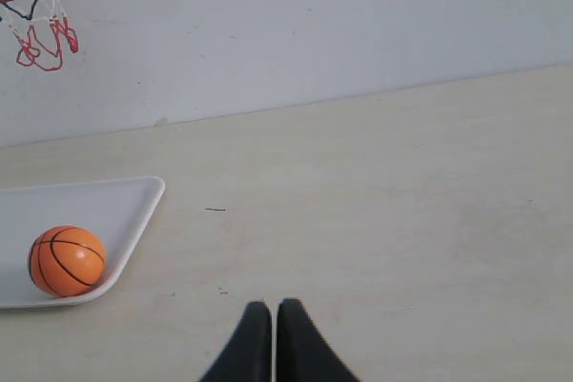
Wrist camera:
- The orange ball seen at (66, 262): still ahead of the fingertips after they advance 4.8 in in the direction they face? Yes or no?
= Yes
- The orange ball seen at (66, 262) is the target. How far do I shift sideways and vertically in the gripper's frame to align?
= Left: 6.4 in, then down: 3.9 in
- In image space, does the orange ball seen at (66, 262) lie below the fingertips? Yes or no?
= No
